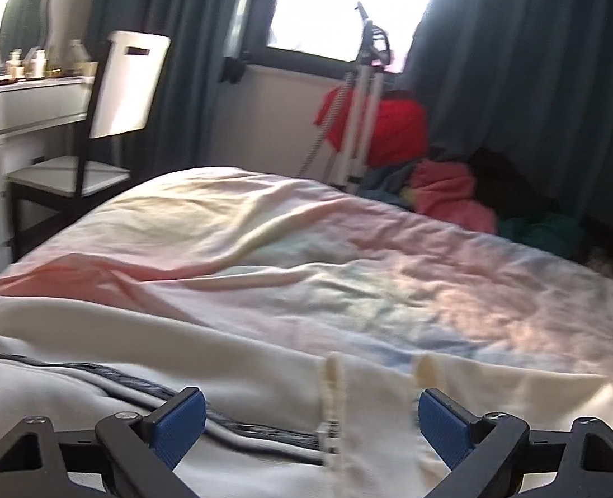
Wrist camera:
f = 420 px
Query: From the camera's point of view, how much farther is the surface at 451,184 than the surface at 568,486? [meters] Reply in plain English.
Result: It's 1.43 m deeper.
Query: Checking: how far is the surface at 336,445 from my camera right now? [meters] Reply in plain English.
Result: I'd estimate 0.25 m.
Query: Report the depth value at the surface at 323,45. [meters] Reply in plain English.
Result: Roughly 1.73 m.
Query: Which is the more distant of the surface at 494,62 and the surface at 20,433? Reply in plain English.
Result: Looks like the surface at 494,62.
